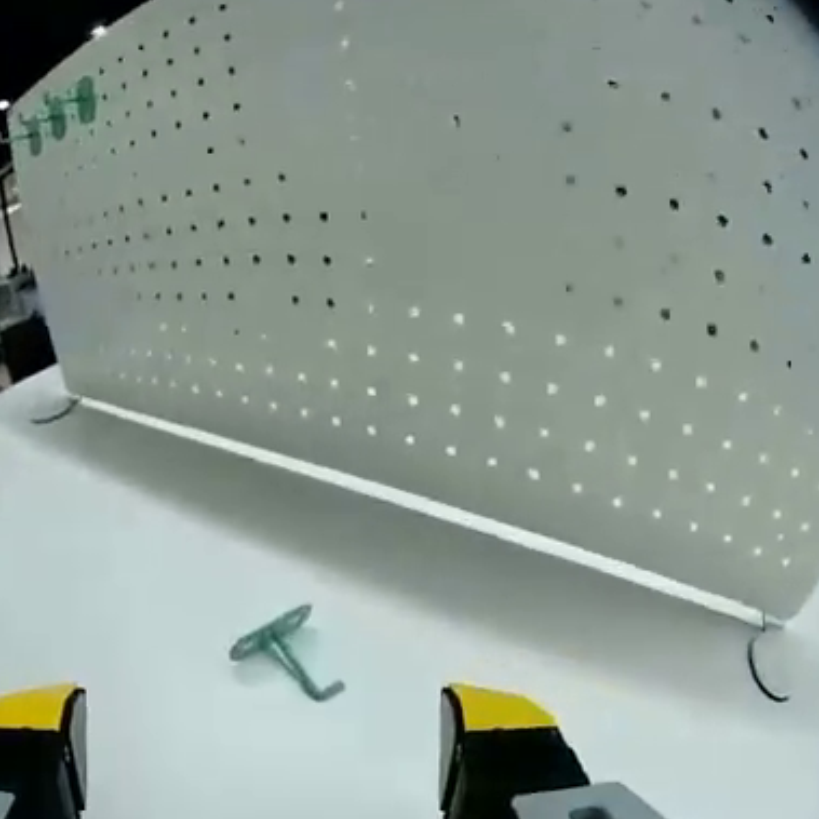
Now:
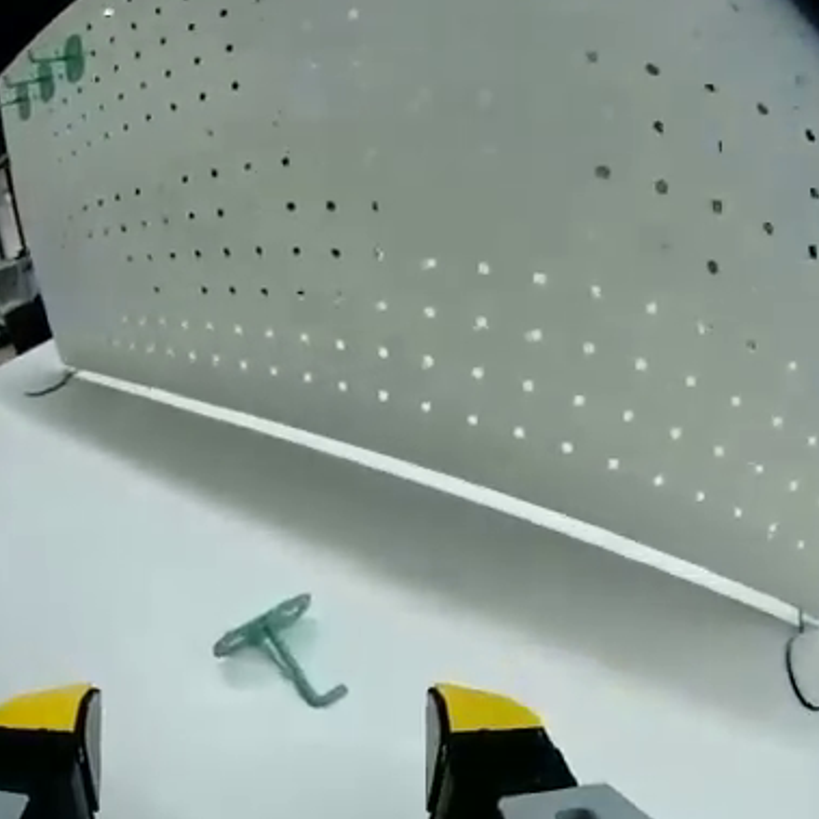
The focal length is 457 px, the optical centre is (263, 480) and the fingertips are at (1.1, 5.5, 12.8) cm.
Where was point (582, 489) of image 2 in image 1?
[552, 511]
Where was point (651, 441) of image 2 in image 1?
[612, 468]
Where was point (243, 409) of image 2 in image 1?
[243, 440]
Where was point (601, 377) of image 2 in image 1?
[570, 410]
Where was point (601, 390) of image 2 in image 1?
[569, 422]
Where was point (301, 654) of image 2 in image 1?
[305, 657]
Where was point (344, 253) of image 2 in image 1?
[338, 301]
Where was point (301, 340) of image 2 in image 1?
[298, 378]
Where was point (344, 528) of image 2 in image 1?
[339, 548]
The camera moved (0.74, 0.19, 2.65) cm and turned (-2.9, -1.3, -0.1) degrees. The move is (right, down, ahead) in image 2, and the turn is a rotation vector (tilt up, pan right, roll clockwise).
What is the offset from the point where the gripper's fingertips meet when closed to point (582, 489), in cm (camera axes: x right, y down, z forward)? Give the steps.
Same point in image 1: (552, 511)
Lens distortion: too large to triangulate
Estimated depth ≈ 18.7 cm
Right of the camera ≈ 15.9 cm
Down from the camera ≈ 0.5 cm
Offset = (right, down, depth) − fingertips = (15.9, 0.5, 18.7) − (1.1, 5.5, 12.8) = (14.8, -5.0, 5.9) cm
Between the fingers? no
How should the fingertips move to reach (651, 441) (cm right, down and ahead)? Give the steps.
Same point in image 1: (612, 468)
Lens distortion: too large to triangulate
Estimated depth ≈ 15.0 cm
Right of the camera ≈ 17.5 cm
Down from the camera ≈ -1.7 cm
Offset = (right, down, depth) − fingertips = (17.5, -1.7, 15.0) − (1.1, 5.5, 12.8) = (16.4, -7.2, 2.2) cm
Between the fingers? no
